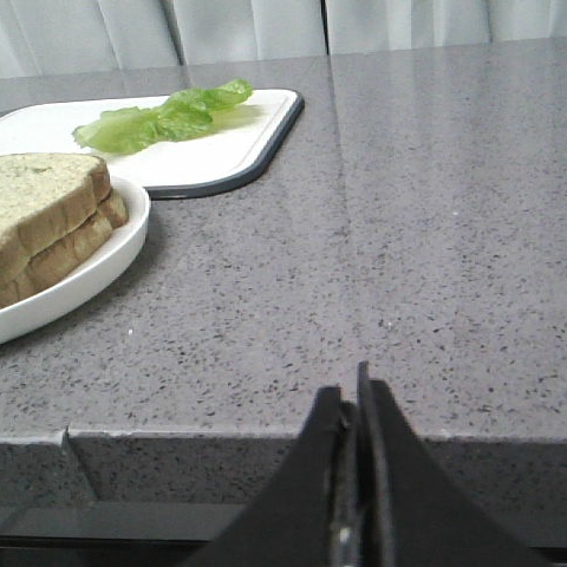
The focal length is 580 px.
**Question:** How far from the tips of my gripper is the lettuce? No need to be exact.
**Answer:** Around 0.41 metres.

**Question:** How much further along its pointing direction must the tool tip go to reach the level of the bread? No need to be exact.
**Answer:** Around 0.18 metres.

**Question:** Figure out whether the bread lies left or right of the hand.
**Answer:** Left.

